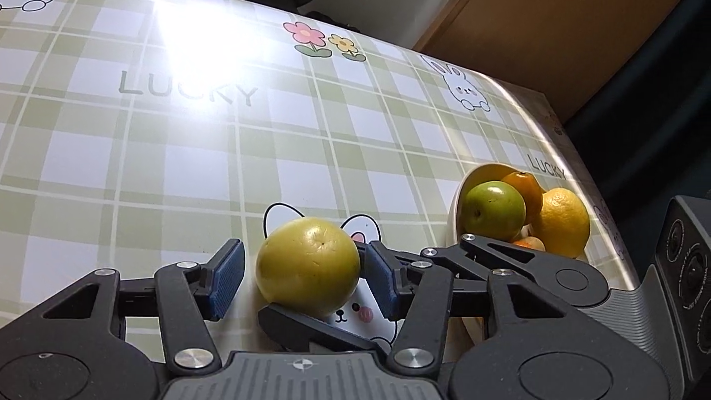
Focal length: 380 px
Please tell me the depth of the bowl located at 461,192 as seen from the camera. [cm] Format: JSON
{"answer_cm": 23.2}
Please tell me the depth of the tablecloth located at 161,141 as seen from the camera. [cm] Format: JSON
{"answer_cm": 19.2}
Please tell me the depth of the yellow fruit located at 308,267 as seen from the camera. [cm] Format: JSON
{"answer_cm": 14.0}
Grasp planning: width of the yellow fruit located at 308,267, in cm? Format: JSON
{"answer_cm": 4.3}
